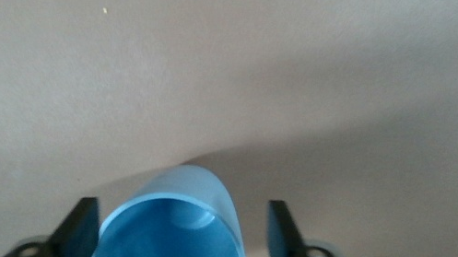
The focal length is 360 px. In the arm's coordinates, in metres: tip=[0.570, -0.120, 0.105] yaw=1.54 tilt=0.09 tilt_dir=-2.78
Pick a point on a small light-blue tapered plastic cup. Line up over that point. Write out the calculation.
Small light-blue tapered plastic cup: at (169, 252)
Spot straight below the gripper: (197, 172)
Error right in the picture ≈ -0.018 m
Error up in the picture ≈ -0.050 m
Picture right, in the arm's axes = (cos(yaw), sin(yaw)) = (cos(1.54), sin(1.54)) = (0.031, 1.000)
Picture up, in the arm's axes = (-sin(yaw), cos(yaw)) = (-1.000, 0.031)
Move = error right * picture right + error up * picture up = -0.018 * (0.031, 1.000) + (-0.050) * (-1.000, 0.031) = (0.049, -0.020) m
Target = tip + move = (0.570, -0.120) + (0.049, -0.020) = (0.619, -0.140) m
Distance to move = sqrt(0.049^2 + (-0.020)^2) = 0.053 m
Already lined up (within 0.02 m)? 0.053 >= 0.02, so no
